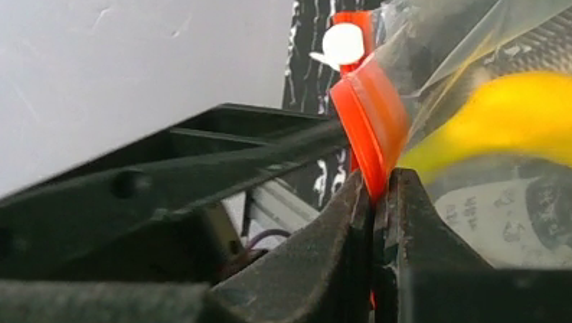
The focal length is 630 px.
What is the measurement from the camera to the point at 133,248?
216mm

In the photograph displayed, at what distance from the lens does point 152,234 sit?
0.226 m

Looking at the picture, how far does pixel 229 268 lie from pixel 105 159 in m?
0.065

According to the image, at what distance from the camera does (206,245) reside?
246 millimetres

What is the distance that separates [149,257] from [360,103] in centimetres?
11.4

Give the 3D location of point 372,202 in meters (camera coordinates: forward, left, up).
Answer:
(0.133, -0.019, -0.009)

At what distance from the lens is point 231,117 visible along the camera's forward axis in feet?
0.789

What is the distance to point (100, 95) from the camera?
76.3 centimetres

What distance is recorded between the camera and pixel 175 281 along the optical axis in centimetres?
23.6

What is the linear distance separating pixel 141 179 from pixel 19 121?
0.600m

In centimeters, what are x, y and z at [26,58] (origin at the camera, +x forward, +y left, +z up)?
(72.1, 26.9, 11.2)

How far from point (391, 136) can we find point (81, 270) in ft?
0.347

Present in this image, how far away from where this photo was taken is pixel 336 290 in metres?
0.083

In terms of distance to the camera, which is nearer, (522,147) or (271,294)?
(271,294)

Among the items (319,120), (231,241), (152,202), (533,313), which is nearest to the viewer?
(533,313)

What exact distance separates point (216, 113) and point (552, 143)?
0.124 metres

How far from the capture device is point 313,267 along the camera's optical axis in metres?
0.091

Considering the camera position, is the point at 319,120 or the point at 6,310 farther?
the point at 319,120

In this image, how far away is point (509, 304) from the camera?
34 mm

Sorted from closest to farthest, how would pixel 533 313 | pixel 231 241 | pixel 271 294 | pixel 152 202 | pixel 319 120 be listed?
pixel 533 313 < pixel 271 294 < pixel 152 202 < pixel 319 120 < pixel 231 241

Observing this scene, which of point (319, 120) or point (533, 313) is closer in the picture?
point (533, 313)

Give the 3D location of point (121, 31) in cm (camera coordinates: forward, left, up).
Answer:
(75.0, 18.2, 15.0)

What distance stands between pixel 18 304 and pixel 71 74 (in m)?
0.745
